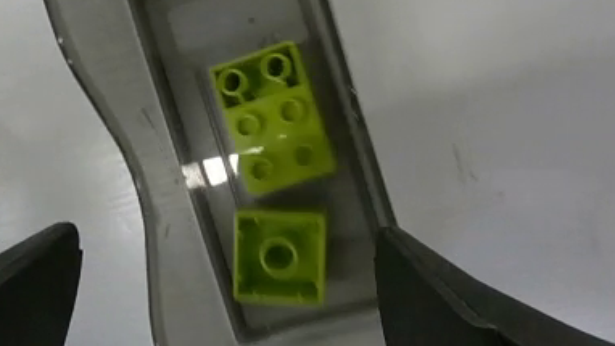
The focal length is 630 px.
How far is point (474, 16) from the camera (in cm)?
22.7
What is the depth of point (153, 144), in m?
0.23
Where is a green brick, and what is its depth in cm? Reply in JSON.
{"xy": [264, 94], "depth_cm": 22.2}
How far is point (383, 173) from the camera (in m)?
0.24
